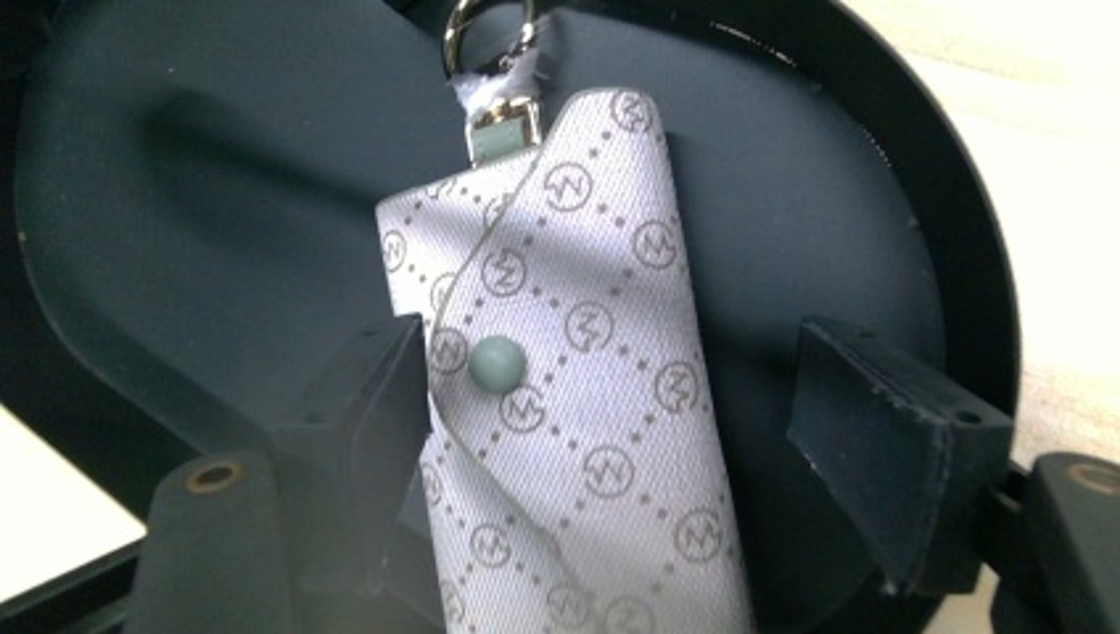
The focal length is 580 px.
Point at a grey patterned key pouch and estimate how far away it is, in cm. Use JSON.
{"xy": [582, 397], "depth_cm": 9.8}
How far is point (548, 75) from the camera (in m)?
0.127
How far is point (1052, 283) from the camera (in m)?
0.098
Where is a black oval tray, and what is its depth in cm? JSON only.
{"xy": [173, 199], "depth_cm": 17.3}
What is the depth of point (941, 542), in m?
0.065
